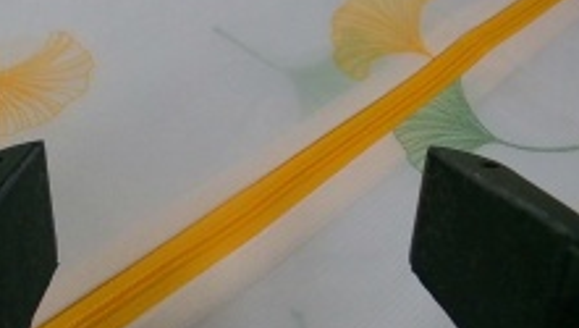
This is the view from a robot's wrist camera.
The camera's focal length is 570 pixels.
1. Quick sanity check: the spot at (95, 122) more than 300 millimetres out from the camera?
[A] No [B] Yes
A
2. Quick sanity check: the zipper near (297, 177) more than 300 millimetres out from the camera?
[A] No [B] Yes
A
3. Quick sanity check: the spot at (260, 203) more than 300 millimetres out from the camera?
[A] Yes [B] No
B
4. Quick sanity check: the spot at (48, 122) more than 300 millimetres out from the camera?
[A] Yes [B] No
B
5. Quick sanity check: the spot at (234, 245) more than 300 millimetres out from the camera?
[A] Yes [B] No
B
